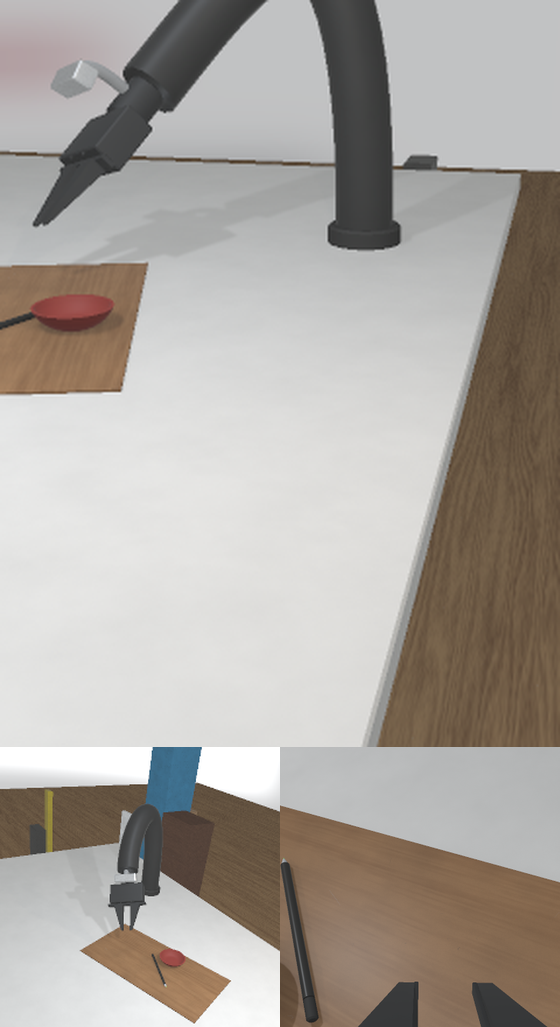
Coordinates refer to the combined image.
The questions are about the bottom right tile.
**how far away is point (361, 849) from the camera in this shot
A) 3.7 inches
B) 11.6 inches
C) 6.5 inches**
B

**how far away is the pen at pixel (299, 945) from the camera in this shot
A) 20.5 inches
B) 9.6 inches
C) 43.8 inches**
B

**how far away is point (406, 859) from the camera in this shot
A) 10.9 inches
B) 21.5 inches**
A

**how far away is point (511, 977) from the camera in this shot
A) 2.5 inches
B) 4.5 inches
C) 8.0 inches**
C

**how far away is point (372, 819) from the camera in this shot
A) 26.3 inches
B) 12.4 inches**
B

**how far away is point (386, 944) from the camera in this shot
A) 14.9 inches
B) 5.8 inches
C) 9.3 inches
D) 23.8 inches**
C

